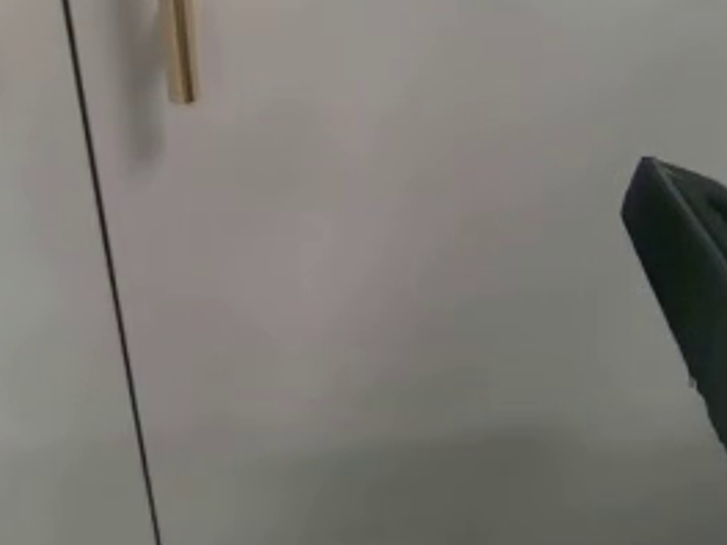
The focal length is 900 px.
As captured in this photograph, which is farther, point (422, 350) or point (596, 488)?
point (596, 488)

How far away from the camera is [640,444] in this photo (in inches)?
22.53

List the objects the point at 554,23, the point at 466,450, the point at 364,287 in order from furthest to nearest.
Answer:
1. the point at 466,450
2. the point at 364,287
3. the point at 554,23

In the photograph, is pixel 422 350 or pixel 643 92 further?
pixel 422 350

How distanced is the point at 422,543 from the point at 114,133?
387 mm

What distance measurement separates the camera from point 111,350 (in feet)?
1.40

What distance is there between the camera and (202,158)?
359 millimetres

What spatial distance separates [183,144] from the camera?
351 mm

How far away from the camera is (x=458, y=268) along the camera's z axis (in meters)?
0.43

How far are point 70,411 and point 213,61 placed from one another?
0.717ft

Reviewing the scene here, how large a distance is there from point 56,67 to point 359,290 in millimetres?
181

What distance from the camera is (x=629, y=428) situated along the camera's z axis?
558mm

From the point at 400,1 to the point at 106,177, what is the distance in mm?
136

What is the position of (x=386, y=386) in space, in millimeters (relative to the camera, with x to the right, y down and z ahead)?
(10, 61, 487)

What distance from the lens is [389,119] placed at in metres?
0.36

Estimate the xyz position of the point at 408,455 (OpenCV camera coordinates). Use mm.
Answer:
(24, 107, 537)

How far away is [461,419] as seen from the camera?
1.711ft
